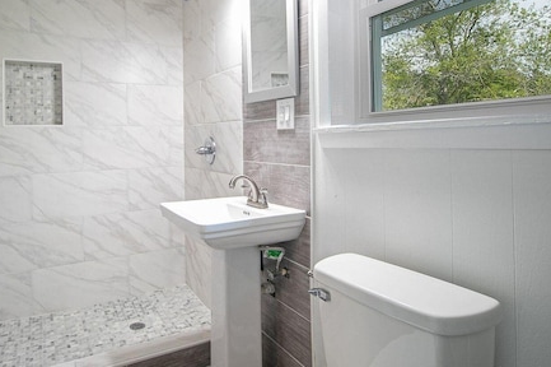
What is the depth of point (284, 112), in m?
1.526
